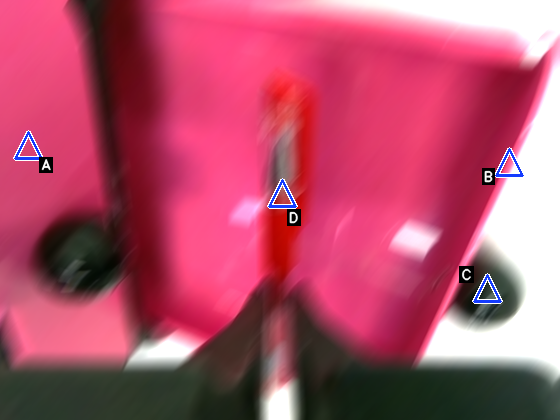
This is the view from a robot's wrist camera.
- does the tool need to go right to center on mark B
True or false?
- True.
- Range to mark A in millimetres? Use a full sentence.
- Along the camera's viewing axis, mark A is 117 mm out.
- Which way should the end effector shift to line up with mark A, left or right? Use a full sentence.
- Mark A is positioned to the gripper's left.
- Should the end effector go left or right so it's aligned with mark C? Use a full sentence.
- To line up with mark C, the gripper must shift right.
